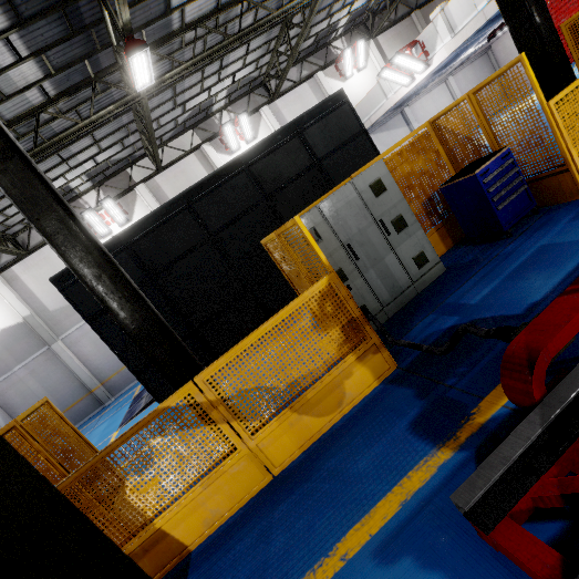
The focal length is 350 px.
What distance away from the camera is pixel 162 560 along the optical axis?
364 centimetres

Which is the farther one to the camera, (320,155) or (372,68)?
(372,68)

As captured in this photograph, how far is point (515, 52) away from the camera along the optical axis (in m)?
23.7

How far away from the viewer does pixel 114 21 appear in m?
9.43

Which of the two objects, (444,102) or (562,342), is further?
(444,102)

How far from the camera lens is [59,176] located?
1538 cm

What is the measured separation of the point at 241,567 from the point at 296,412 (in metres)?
1.56

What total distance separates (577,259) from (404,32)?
24.9m

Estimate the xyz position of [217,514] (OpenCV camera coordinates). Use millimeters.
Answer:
(-801, 2522, 3800)

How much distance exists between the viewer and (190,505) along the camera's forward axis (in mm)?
3726

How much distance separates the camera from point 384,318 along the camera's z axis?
5853 mm

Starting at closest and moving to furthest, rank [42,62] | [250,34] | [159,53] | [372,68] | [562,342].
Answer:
1. [562,342]
2. [42,62]
3. [159,53]
4. [250,34]
5. [372,68]

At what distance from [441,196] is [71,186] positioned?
54.6ft

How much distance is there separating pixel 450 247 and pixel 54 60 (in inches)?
441

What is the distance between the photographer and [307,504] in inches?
129

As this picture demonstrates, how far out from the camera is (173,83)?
48.7 feet

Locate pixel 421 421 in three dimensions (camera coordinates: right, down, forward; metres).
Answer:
(1.28, 1.28, 3.32)

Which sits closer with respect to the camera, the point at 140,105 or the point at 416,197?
the point at 416,197

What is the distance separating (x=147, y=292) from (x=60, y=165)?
8665mm

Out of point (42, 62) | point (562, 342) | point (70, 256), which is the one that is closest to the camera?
point (562, 342)

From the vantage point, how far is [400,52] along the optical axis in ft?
49.8

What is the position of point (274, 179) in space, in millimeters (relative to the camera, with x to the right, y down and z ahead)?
(-444, -3200, 10785)

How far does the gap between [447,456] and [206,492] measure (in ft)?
8.45
